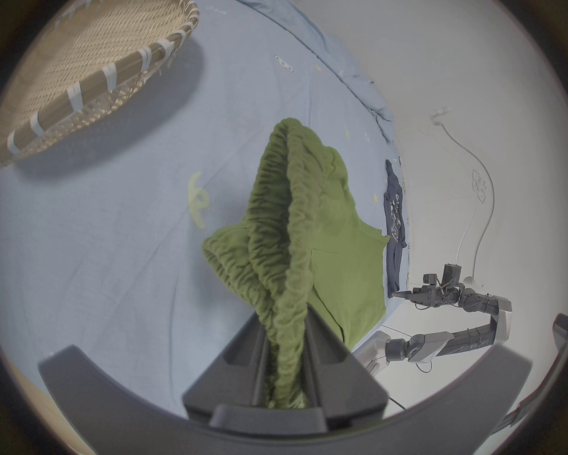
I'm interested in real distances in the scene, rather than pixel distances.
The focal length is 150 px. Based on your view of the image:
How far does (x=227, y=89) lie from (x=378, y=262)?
1.707 feet

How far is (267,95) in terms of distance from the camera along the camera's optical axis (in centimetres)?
19.5

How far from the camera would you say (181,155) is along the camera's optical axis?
0.123m

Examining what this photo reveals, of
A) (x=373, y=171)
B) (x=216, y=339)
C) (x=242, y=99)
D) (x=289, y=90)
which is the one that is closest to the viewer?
(x=216, y=339)

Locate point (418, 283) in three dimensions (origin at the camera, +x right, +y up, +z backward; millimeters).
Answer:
(862, -360, -752)

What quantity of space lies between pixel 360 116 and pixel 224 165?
614 mm

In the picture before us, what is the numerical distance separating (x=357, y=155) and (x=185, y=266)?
1.555 ft

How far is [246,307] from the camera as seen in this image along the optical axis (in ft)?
0.513

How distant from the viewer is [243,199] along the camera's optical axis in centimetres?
16.5

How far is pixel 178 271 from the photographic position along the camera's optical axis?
0.386ft

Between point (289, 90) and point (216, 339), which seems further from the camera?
point (289, 90)

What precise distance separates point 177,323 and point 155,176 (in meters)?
0.137

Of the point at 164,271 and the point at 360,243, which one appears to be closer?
the point at 164,271

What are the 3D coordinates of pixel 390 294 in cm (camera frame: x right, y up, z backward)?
(42.2, -26.6, -50.5)

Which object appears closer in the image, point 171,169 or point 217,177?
point 171,169

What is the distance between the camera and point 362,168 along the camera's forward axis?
15.82 inches

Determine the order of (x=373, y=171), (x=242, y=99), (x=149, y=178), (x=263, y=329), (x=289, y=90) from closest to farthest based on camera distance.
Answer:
1. (x=263, y=329)
2. (x=149, y=178)
3. (x=242, y=99)
4. (x=289, y=90)
5. (x=373, y=171)

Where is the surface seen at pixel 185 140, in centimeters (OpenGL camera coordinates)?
(-9.9, 8.7, -12.5)

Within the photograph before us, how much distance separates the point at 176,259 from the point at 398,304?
3.228 feet

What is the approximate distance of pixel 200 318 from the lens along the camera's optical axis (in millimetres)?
124

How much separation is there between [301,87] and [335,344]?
1.334ft

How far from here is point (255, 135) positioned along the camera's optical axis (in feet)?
0.588

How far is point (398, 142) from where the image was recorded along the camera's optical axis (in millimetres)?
985
